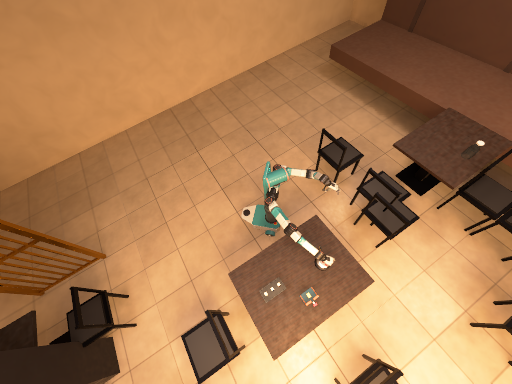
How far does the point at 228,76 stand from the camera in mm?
4918

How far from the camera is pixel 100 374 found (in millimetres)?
2245

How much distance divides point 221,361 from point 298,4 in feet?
20.44

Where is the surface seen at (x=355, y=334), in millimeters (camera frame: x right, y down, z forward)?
(1096, 1570, 2396)

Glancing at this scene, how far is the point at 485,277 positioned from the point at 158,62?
5.75 m

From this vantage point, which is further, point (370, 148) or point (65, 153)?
point (65, 153)

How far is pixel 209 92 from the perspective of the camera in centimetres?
481.0

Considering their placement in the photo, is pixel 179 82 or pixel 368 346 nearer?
pixel 368 346

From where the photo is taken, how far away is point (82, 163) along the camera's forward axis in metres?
4.20

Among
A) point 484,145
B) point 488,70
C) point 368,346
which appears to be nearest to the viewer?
point 368,346

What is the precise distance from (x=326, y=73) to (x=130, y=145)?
431.1 centimetres

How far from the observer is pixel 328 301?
1.92 meters

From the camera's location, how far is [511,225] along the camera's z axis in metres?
2.31

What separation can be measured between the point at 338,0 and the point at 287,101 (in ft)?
9.81

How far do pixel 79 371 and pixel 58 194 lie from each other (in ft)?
10.12

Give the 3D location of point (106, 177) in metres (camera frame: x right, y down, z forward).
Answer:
(-2.716, -0.263, 3.951)

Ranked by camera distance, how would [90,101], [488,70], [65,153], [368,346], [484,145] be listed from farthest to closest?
[65,153] > [90,101] > [488,70] > [484,145] > [368,346]

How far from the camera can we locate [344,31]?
17.575ft

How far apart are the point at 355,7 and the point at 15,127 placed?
7.43m

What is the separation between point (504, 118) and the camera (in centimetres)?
273.6

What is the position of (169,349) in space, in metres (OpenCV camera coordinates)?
(-1.008, 1.836, 2.535)

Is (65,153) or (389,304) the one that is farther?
(65,153)

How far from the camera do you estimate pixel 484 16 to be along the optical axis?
302.8 cm
